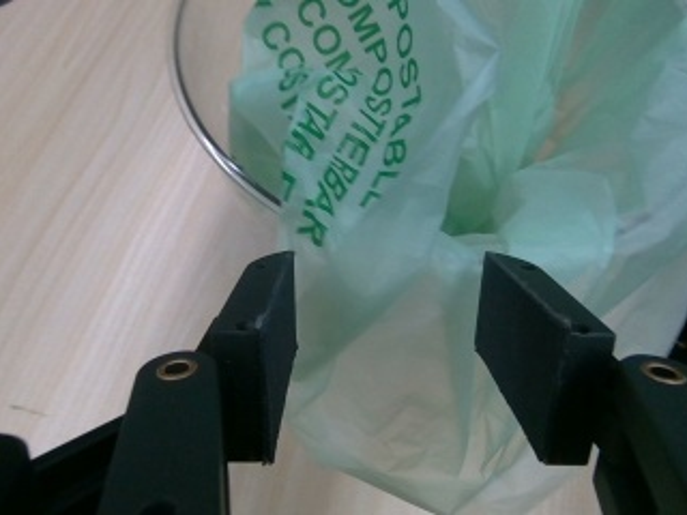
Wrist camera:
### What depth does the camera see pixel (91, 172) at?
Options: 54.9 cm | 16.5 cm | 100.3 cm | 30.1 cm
30.1 cm

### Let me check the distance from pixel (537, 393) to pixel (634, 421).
1.8 cm.

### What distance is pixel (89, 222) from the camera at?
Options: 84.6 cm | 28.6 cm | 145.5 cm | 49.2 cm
28.6 cm

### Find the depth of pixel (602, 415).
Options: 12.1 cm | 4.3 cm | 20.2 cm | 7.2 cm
7.2 cm

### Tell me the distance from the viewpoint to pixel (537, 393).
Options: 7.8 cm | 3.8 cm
7.8 cm

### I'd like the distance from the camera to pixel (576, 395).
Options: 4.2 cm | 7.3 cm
7.3 cm

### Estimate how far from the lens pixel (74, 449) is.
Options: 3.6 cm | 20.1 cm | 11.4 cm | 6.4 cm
6.4 cm

